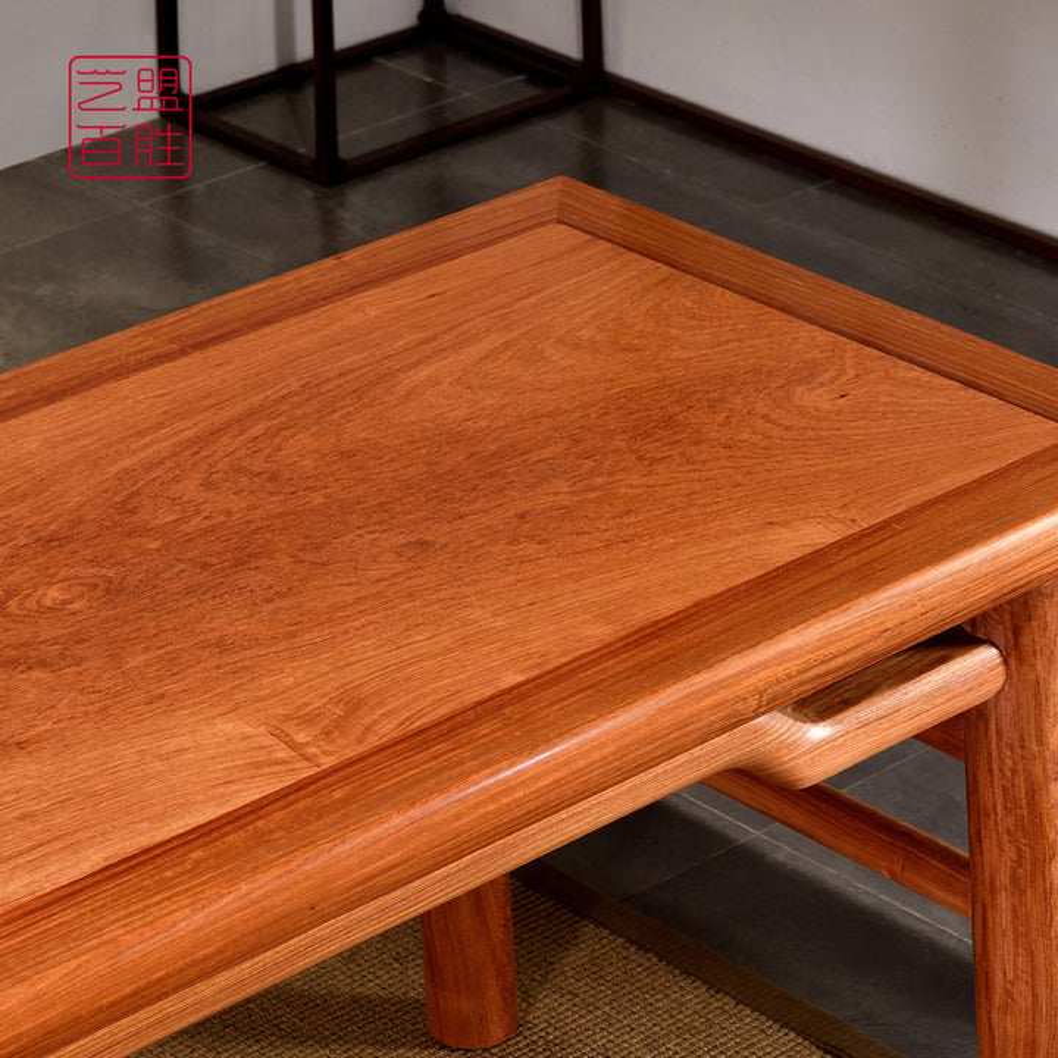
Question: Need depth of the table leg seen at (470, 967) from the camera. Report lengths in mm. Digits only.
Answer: 2053

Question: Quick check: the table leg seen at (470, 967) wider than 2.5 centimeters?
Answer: yep

